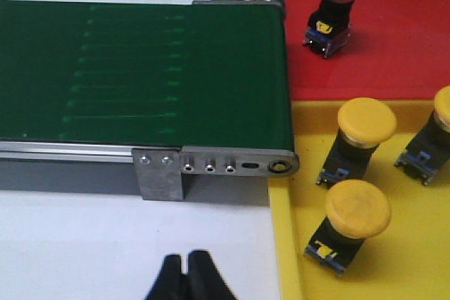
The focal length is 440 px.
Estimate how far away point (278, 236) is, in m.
0.304
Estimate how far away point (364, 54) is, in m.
0.430
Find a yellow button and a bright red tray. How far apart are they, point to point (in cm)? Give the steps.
Yellow button: at (357, 206), depth ≈ 26.2 cm
Bright red tray: at (406, 50), depth ≈ 43.1 cm
Gap in the image plane ≈ 17.8 cm
Depth gap = 43.1 − 26.2 = 16.9 cm
Distance = √(gap in the image plane² + depth gap²) = √(17.8² + 16.9²) = 24.5 cm
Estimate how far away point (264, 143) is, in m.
0.297
